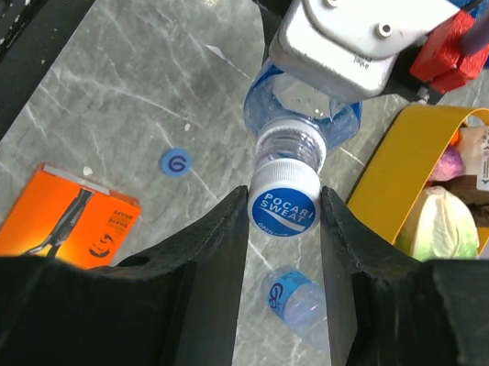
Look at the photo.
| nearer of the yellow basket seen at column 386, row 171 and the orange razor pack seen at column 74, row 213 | the orange razor pack |
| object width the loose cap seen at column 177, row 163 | 3 cm |
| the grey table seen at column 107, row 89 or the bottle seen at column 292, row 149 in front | the bottle |
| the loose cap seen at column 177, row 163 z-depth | 39 cm |
